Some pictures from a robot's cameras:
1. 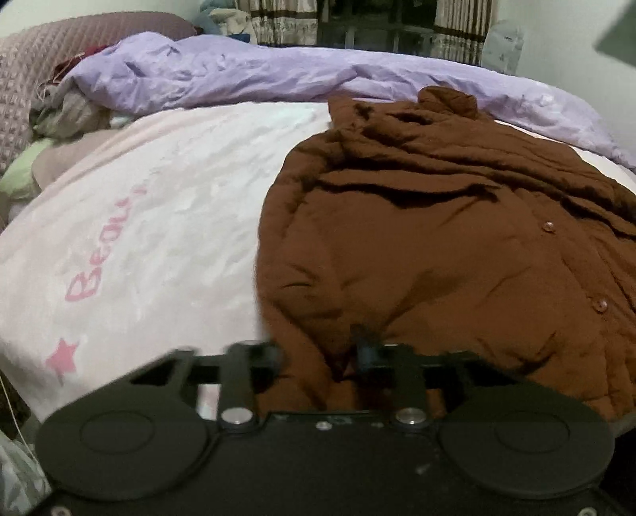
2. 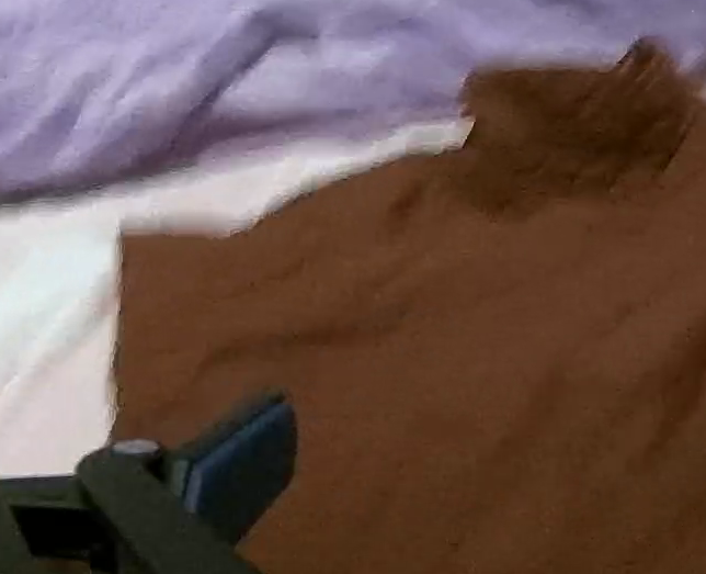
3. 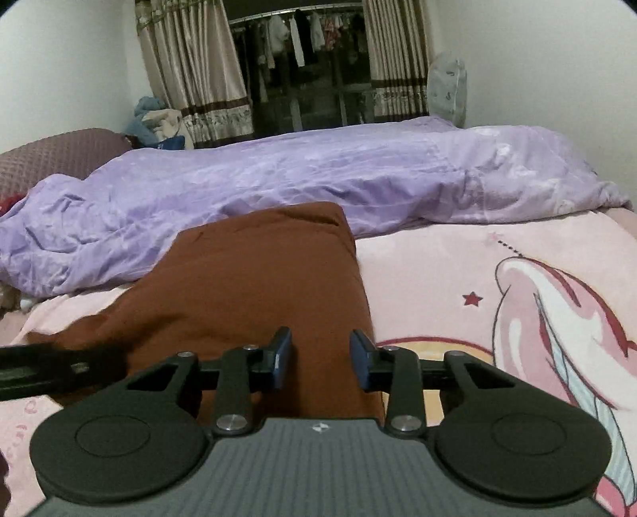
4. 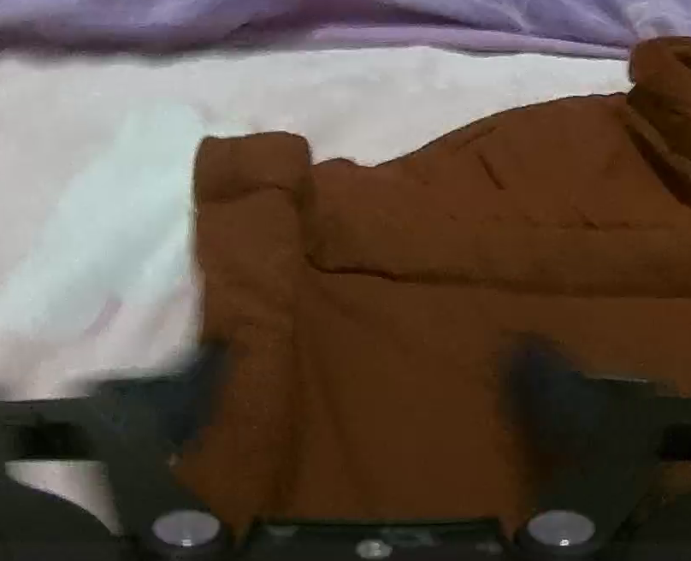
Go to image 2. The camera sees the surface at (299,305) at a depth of 36.9 cm.
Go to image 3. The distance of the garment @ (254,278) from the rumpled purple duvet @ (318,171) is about 48.2 cm.
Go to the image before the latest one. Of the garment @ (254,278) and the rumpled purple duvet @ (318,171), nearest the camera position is the garment.
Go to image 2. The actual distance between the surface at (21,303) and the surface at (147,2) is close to 36.3 cm.
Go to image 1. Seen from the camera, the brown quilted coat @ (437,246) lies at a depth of 20.5 cm.
